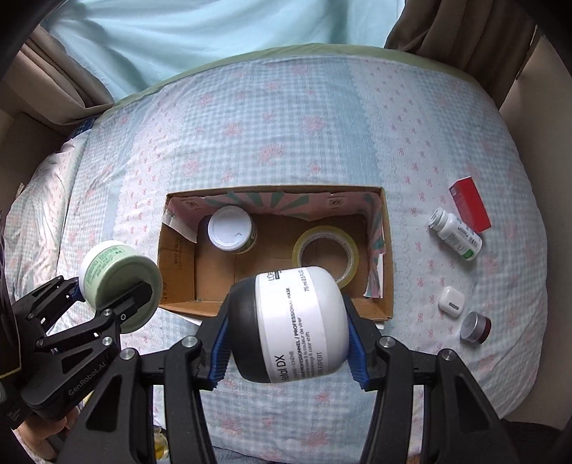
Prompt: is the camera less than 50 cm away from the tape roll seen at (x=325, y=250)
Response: Yes.

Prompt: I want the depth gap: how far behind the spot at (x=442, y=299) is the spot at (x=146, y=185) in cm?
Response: Around 13 cm.

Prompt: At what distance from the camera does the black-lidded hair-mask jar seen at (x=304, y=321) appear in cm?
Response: Around 7 cm.

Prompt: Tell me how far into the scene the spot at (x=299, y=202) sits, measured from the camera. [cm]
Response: Around 29 cm.

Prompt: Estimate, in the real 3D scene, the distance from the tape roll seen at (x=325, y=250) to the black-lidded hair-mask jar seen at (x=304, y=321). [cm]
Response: Around 27 cm.

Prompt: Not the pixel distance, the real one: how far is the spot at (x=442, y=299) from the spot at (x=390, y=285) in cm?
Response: Around 16 cm.

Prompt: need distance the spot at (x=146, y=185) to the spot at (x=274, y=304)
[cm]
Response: Around 49 cm.

